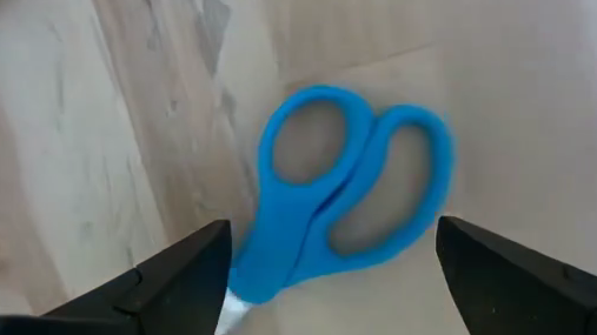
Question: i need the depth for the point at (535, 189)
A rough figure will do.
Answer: 13 centimetres.

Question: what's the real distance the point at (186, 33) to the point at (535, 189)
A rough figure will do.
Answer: 12 centimetres.

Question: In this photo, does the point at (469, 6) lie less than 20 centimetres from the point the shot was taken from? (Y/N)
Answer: Y.

